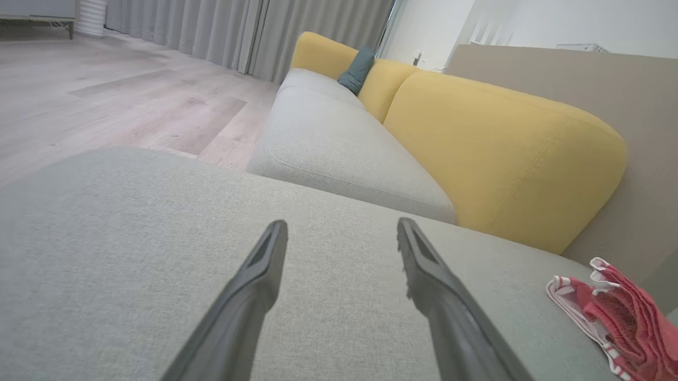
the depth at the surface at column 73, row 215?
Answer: 25.3 cm.
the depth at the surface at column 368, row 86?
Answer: 218.1 cm.
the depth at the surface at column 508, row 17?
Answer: 170.4 cm.
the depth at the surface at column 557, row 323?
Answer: 33.9 cm.
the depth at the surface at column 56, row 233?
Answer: 23.0 cm.
